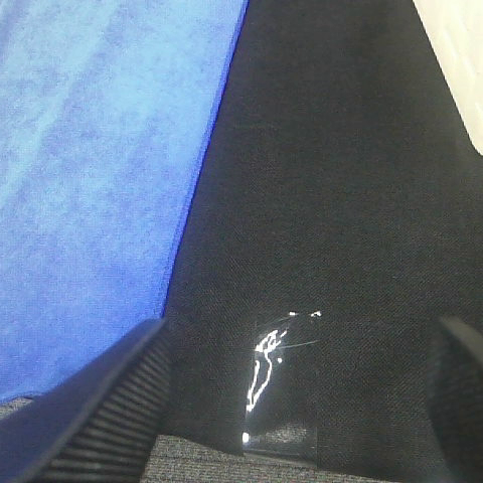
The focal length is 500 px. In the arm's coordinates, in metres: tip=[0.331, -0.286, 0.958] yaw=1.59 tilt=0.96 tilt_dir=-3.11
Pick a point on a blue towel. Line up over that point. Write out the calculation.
Blue towel: at (100, 91)
Going straight down, the gripper lands at: (298, 480)
Offset right in the picture ≈ -0.186 m
Offset up in the picture ≈ 0.339 m
Picture right, in the arm's axes = (cos(yaw), sin(yaw)) = (cos(1.59), sin(1.59)) = (-0.019, 1.000)
Picture up, in the arm's axes = (-sin(yaw), cos(yaw)) = (-1.000, -0.019)
Move = offset right · picture right + offset up · picture up = -0.186 · (-0.019, 1.000) + 0.339 · (-1.000, -0.019) = (-0.335, -0.192) m
Goal = tip + move = (0.331, -0.286) + (-0.335, -0.192) = (-0.004, -0.478) m
Distance to move = √((-0.335)² + (-0.192)²) = 0.386 m
Lined up to begin with (within 0.02 m)? 0.386 ≥ 0.02, so no
